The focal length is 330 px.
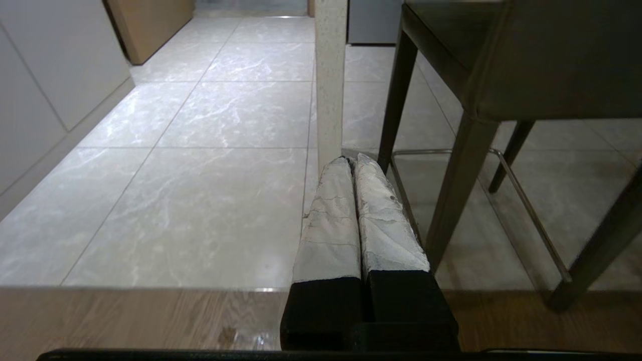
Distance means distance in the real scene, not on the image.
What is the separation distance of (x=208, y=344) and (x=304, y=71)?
1451 mm

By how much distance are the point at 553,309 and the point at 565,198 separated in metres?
0.452

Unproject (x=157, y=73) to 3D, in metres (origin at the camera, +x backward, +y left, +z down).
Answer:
(-1.754, 0.902, -0.602)

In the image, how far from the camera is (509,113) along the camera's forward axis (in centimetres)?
40.6

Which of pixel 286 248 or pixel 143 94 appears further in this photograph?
pixel 143 94

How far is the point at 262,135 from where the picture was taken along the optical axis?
1320 millimetres

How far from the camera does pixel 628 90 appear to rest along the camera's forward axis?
1.264 ft

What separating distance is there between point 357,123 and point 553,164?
756 mm

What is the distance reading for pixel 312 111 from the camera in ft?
4.792

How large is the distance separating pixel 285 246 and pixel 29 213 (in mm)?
808

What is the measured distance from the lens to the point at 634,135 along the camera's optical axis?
132.0cm

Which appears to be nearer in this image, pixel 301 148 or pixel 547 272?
pixel 547 272

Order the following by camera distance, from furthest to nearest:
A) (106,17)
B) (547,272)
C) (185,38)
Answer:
1. (185,38)
2. (106,17)
3. (547,272)

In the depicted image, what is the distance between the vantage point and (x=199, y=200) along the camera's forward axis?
103.4 cm

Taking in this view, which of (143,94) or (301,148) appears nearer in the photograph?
(301,148)

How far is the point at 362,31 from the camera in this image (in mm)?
2006

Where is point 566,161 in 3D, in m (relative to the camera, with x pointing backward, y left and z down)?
(-1.196, -0.907, -0.084)

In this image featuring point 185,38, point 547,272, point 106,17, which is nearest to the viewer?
point 547,272

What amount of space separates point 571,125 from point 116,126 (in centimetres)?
194.0

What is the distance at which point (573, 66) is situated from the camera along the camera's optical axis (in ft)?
1.186

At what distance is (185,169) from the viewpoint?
1149 mm

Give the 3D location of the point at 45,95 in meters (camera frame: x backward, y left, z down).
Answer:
(-1.113, 0.967, -0.309)

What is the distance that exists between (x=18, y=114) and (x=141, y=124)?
40.6 centimetres
